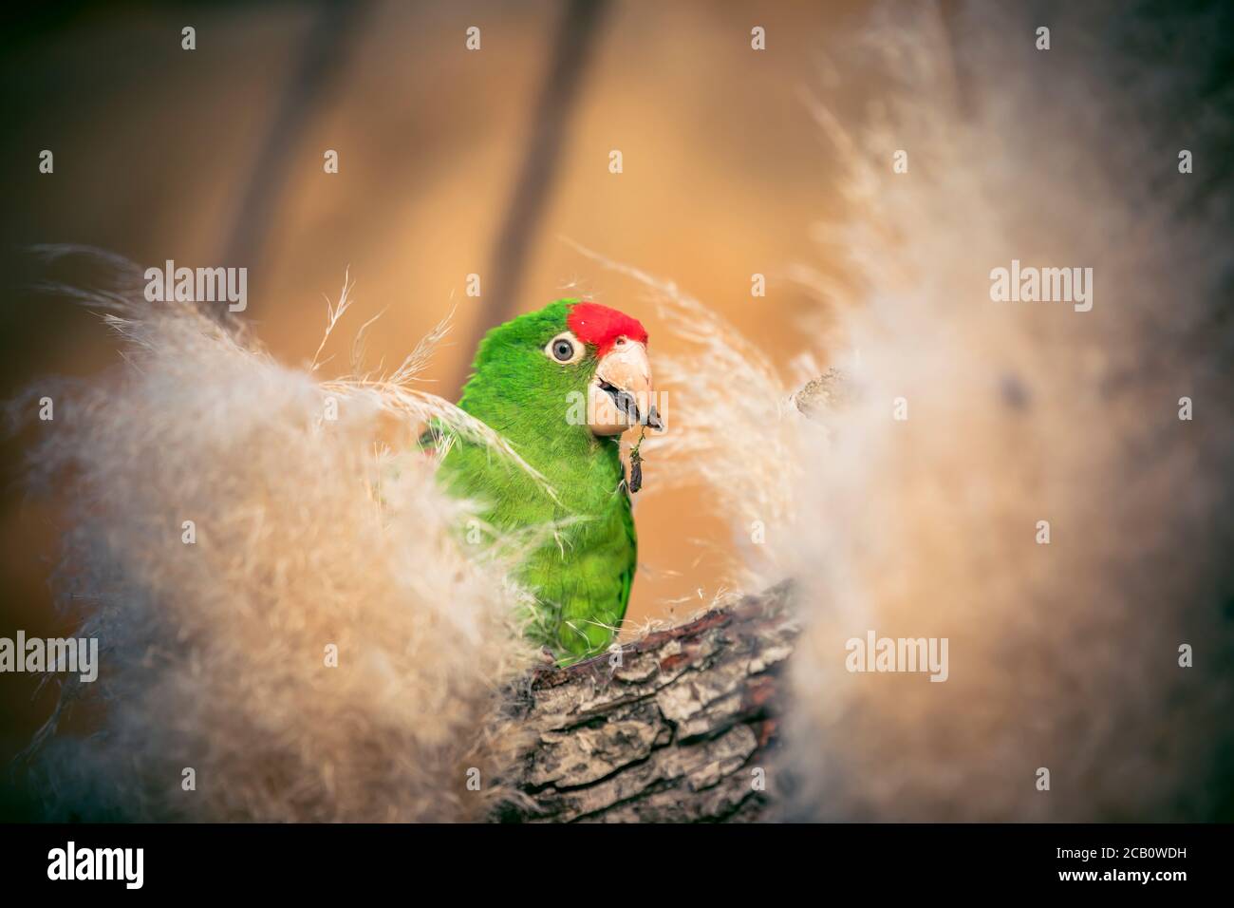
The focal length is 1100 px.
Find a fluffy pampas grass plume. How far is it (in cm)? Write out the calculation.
Pixel: (271, 592)
Endpoints: (53, 251), (389, 820)
Size in the image = √((389 - 53)² + (820 - 251)²) = 661 px
Real size ≈ 22.0 cm
Distance from the camera = focal length × real size / size in the image = 1100 × 22.0 / 661 = 36.6 cm
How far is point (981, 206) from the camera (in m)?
0.36
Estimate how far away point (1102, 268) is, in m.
0.36
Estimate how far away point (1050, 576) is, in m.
0.35
